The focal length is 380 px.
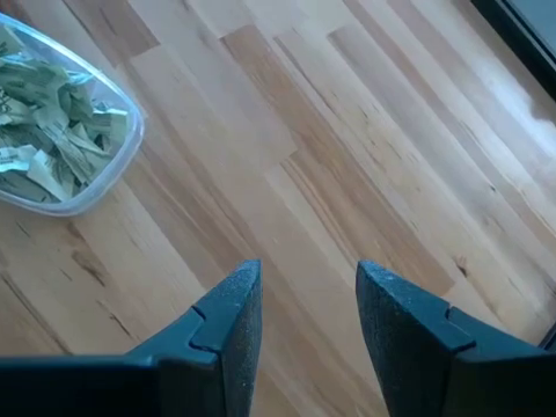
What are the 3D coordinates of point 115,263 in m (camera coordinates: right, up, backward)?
(-0.111, -0.037, -0.256)

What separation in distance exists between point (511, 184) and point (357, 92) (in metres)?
0.173

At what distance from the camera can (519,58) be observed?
405mm

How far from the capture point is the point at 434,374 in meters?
0.064

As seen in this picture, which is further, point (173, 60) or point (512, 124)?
point (512, 124)

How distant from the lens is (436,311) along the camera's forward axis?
73 millimetres

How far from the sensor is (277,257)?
0.285 meters

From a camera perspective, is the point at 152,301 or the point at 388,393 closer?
the point at 388,393

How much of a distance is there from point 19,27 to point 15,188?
10.6 centimetres

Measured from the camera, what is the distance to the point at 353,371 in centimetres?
27.6

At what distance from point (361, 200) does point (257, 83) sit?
132 mm

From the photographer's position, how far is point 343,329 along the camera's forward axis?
28.2cm

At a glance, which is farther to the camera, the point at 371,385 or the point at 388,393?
the point at 371,385

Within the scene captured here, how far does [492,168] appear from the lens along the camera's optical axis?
1.173ft

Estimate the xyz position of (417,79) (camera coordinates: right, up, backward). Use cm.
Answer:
(13.5, 12.5, -36.3)

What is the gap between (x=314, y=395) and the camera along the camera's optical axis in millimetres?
265

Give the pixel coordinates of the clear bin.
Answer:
(12, 110)

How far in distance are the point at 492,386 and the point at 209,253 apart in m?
0.238
